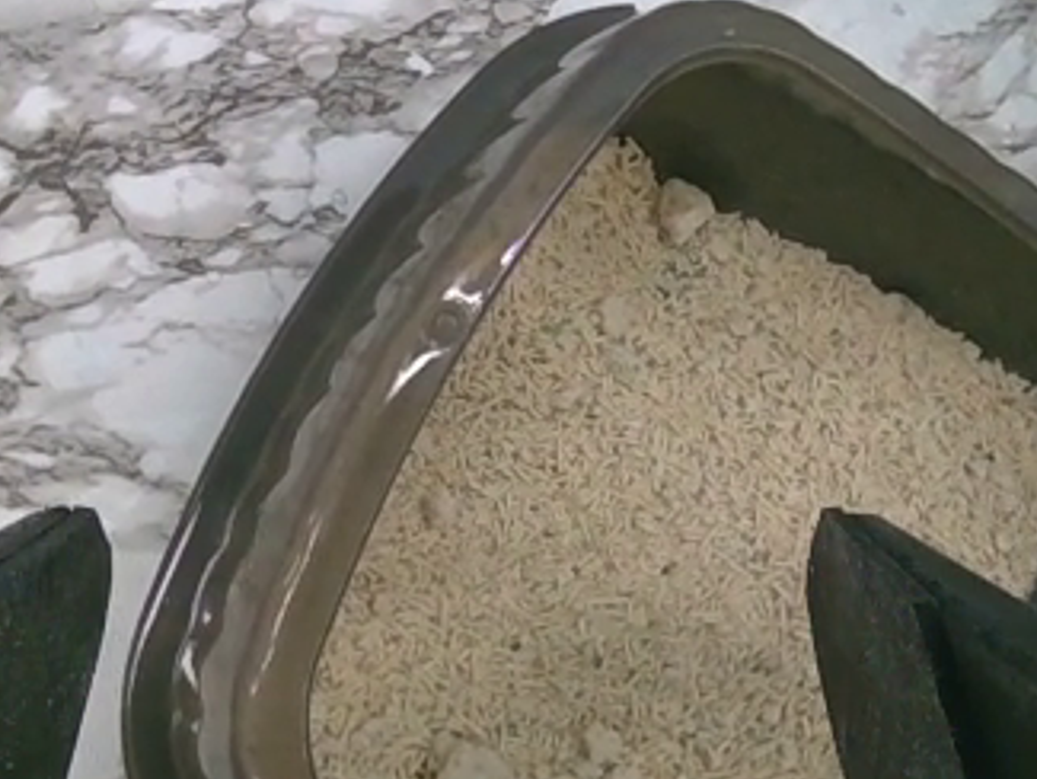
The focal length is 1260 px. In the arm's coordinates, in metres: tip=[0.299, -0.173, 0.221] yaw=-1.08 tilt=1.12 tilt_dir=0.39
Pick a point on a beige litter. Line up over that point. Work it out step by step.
Beige litter: pixel (575, 605)
Spot straight below the gripper: (332, 617)
Offset right in the image ≈ 0.067 m
Offset up in the image ≈ 0.004 m
Image right, in the arm's axes = (cos(yaw), sin(yaw)) = (cos(-1.08), sin(-1.08)) = (0.471, -0.882)
Image up, in the arm's axes = (-sin(yaw), cos(yaw)) = (0.882, 0.471)
Move = offset right × image right + offset up × image up = 0.067 × (0.471, -0.882) + 0.004 × (0.882, 0.471) = (0.035, -0.057) m
Target = tip + move = (0.299, -0.173) + (0.035, -0.057) = (0.334, -0.230) m
Distance to move = √(0.035² + (-0.057)²) = 0.067 m
Lined up before moving (within 0.02 m)? 0.067 ≥ 0.02, so no
